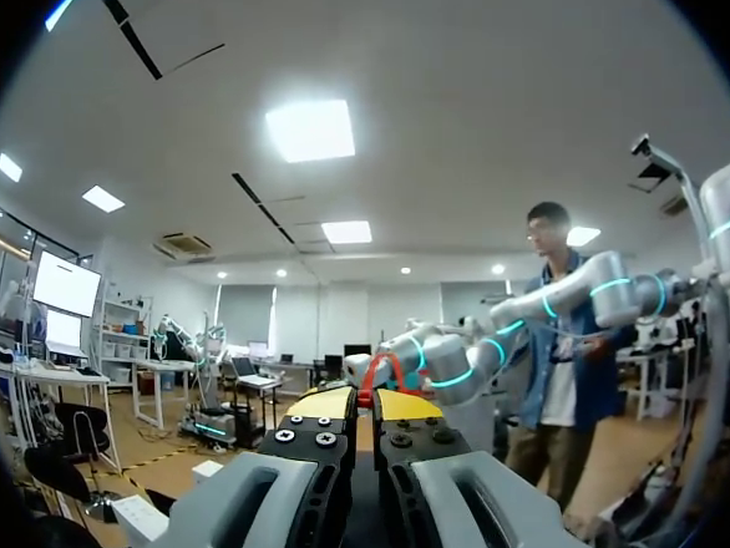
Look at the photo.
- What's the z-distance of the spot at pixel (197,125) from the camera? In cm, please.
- Measured from the camera, the spot at pixel (197,125) is 150.3 cm away.
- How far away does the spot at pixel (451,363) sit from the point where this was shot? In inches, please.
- The spot at pixel (451,363) is at a depth of 20.9 in.
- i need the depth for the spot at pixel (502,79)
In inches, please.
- Measured from the camera, the spot at pixel (502,79) is 46.7 in away.
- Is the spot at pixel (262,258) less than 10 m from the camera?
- yes
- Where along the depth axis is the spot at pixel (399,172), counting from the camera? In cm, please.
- The z-distance from the camera to the spot at pixel (399,172) is 231.3 cm.
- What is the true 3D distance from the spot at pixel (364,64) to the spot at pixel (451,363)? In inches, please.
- As the crow flies, the spot at pixel (364,64) to the spot at pixel (451,363) is 63.9 in.
